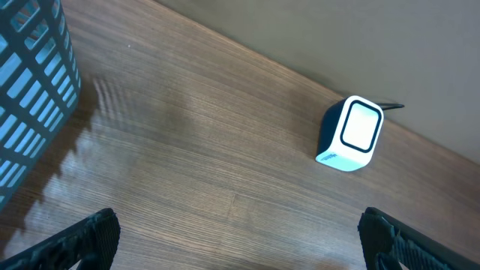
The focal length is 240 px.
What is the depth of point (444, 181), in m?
0.576
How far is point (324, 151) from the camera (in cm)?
44.3
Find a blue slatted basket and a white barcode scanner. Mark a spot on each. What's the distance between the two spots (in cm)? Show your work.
Blue slatted basket: at (40, 82), depth ~ 23.1 cm
White barcode scanner: at (352, 122), depth ~ 42.7 cm
Offset in the image plane ~ 39.0 cm
Depth offset = 42.7 - 23.1 = 19.6 cm
Straight-line distance = sqrt(offset in the image plane**2 + depth offset**2) = sqrt(39.0**2 + 19.6**2) = 43.6 cm
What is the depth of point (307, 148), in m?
0.472
